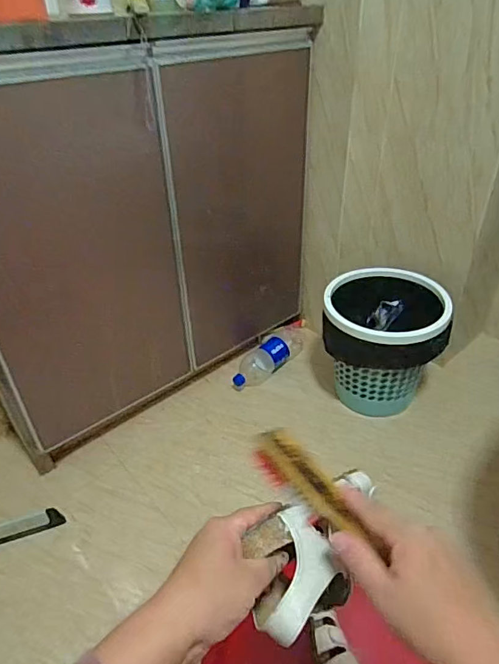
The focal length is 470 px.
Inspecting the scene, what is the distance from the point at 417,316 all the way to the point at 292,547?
0.81 m

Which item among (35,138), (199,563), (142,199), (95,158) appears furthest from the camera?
(142,199)

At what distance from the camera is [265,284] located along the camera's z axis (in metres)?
1.22

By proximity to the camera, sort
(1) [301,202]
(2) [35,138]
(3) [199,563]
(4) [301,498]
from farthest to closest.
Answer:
1. (1) [301,202]
2. (2) [35,138]
3. (4) [301,498]
4. (3) [199,563]

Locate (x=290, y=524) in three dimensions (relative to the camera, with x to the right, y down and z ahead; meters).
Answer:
(0.035, 0.161, 0.392)

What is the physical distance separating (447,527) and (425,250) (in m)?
0.61

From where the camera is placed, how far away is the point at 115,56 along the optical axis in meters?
0.72

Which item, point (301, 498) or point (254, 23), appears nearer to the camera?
point (301, 498)

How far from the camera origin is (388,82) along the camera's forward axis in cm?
97.8

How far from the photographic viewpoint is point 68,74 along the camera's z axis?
69.8 centimetres

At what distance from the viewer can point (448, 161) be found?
972 mm

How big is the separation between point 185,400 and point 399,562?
34.09 inches

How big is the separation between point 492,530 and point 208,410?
0.64 m

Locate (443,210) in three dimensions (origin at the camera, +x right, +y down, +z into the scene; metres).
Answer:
(0.434, -0.271, 1.027)

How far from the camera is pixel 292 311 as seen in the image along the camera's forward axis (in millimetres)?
1290

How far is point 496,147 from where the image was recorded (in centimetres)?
88.6

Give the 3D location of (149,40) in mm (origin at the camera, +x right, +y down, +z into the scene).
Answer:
(-156, -460, 736)

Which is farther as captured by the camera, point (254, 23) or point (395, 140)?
point (395, 140)

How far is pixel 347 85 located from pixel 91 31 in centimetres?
50.4

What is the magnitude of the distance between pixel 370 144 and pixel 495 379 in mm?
648

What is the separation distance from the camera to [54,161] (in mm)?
746

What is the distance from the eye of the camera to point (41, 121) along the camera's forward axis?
70.5 centimetres
